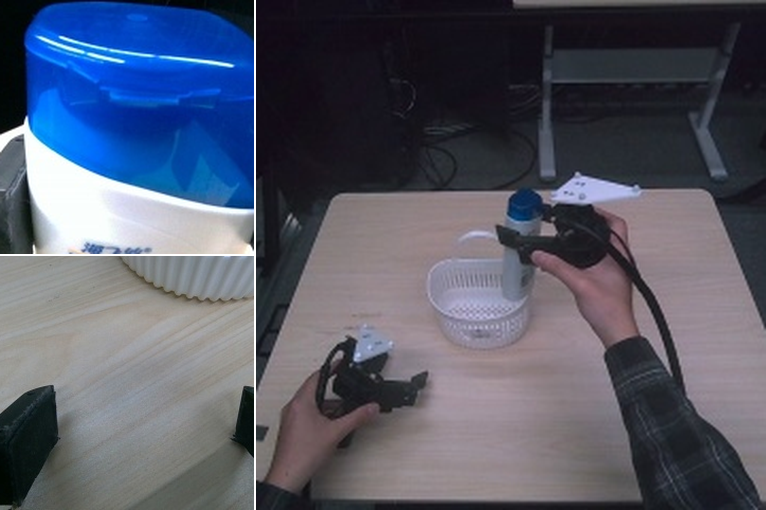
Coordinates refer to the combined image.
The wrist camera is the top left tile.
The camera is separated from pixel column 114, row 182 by 6.3 centimetres.
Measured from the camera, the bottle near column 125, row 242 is 6.8 centimetres away.
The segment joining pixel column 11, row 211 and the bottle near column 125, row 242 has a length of 2.5 centimetres.
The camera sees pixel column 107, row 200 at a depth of 6.4 centimetres.
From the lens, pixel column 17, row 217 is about 7.3 centimetres away.
